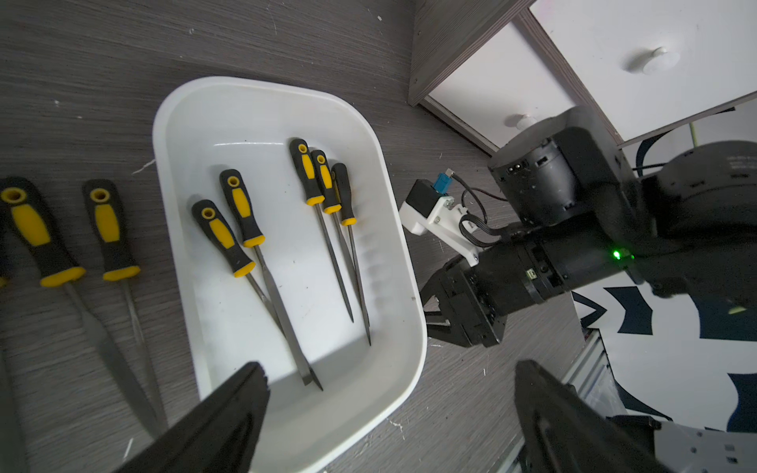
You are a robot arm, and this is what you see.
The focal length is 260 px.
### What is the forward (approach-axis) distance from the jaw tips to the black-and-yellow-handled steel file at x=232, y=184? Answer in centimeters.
14.5

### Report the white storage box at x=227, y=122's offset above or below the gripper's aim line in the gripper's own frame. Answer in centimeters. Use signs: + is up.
6.4

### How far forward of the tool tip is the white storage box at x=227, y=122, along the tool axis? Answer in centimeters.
15.8

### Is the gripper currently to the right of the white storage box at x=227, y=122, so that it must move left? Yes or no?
yes

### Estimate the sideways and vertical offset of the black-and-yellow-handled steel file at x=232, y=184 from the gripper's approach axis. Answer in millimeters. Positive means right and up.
-124, 20

